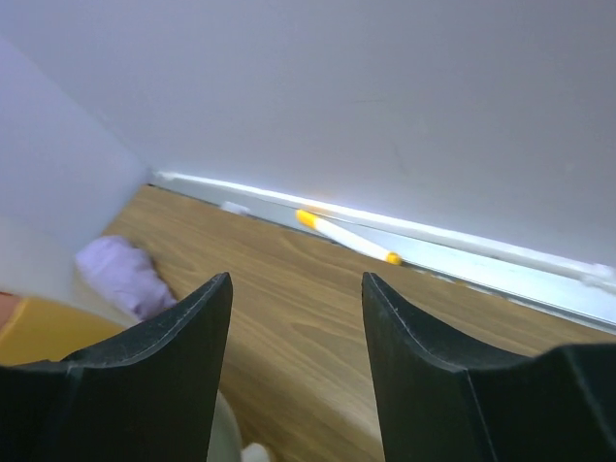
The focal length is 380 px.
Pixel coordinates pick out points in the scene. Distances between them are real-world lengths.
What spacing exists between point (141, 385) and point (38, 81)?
611 mm

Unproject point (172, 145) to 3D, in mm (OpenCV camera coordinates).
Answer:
(-168, -106, 471)

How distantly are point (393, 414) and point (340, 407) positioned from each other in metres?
0.148

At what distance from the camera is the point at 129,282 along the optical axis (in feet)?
1.179

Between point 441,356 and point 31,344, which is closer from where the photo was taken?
point 441,356

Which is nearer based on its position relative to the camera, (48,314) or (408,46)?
(48,314)

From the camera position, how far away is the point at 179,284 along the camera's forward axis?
1.254 ft

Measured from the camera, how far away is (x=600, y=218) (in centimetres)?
18.3

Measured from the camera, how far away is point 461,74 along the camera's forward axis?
6.43 inches

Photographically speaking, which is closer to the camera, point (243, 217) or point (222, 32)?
point (222, 32)

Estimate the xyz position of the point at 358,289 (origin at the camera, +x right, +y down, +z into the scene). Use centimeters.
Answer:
(3.6, 4.2, 27.2)

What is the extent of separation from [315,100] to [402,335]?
0.605 feet

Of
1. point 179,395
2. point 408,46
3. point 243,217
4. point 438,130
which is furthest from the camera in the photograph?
point 243,217

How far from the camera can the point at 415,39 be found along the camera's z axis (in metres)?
0.162

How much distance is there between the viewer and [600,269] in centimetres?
20.7

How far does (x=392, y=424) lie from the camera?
94 mm

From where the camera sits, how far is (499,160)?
191mm

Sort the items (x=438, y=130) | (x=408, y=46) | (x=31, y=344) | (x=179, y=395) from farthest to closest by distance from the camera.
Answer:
1. (x=438, y=130)
2. (x=408, y=46)
3. (x=31, y=344)
4. (x=179, y=395)

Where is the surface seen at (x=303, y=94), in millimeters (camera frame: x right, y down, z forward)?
(-3, -86, 239)

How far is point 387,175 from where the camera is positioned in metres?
0.258

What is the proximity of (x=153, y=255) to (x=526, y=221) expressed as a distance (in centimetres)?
38.0

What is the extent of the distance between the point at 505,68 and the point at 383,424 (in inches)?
5.47

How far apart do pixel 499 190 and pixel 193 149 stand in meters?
0.342
